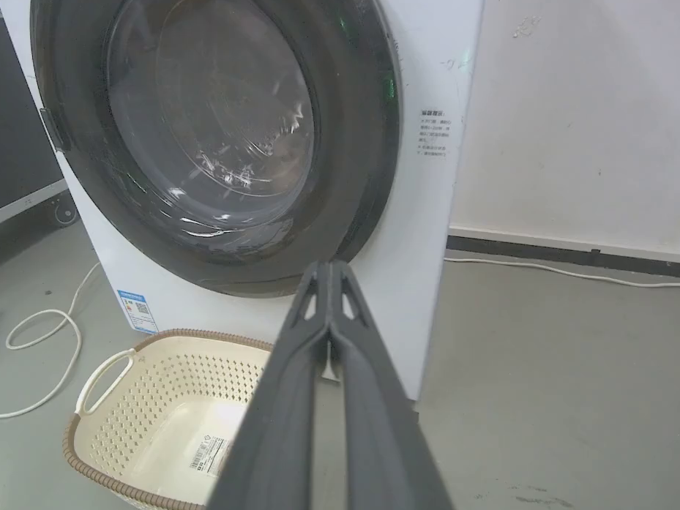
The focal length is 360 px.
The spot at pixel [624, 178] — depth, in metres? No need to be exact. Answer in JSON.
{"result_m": 0.83}
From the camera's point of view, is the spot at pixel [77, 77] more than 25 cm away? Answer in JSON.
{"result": true}
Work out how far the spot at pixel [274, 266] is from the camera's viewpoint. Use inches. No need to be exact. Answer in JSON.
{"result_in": 19}
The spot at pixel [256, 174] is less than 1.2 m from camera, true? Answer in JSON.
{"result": true}
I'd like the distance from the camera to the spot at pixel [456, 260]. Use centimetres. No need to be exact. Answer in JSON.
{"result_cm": 100}
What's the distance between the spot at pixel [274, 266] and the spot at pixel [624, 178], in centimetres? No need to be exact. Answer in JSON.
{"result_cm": 84}
